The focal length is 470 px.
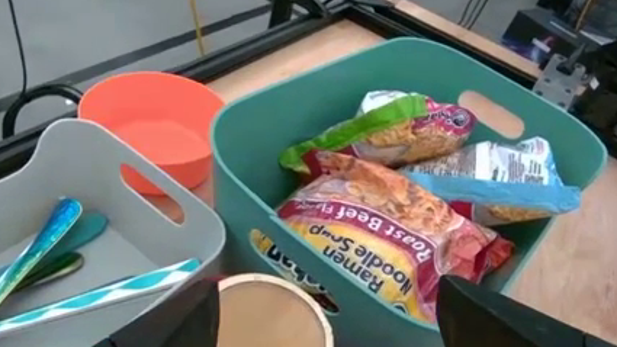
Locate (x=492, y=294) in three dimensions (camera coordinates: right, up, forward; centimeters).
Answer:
(3.6, -2.4, 9.3)

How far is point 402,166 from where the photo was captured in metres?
0.347

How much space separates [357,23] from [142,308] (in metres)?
0.551

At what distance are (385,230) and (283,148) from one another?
11.6 centimetres

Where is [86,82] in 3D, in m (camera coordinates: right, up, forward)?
(-0.875, 0.359, 1.828)

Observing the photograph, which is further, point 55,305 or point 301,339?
point 55,305

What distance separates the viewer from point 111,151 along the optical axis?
0.969ft

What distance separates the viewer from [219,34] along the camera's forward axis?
7.830 ft

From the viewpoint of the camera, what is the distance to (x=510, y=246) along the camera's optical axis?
33.0cm

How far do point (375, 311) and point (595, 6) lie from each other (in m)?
3.743

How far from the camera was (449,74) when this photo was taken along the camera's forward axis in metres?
0.425

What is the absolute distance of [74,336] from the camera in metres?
0.267

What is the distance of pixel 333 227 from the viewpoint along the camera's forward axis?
26.2 centimetres

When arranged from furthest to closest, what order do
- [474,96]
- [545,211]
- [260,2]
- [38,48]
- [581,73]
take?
1. [260,2]
2. [38,48]
3. [581,73]
4. [474,96]
5. [545,211]

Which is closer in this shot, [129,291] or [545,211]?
[129,291]

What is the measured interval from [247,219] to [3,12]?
2.356 meters

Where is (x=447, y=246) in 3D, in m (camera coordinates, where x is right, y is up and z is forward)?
(0.076, -0.040, 0.260)

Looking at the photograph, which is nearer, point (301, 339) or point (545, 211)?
point (301, 339)

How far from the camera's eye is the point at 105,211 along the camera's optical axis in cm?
32.4

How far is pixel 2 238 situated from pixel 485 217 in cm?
32.3

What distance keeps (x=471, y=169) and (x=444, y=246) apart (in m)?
0.095

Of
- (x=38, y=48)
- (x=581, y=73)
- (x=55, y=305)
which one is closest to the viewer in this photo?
(x=55, y=305)

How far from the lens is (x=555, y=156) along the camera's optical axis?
38.2cm
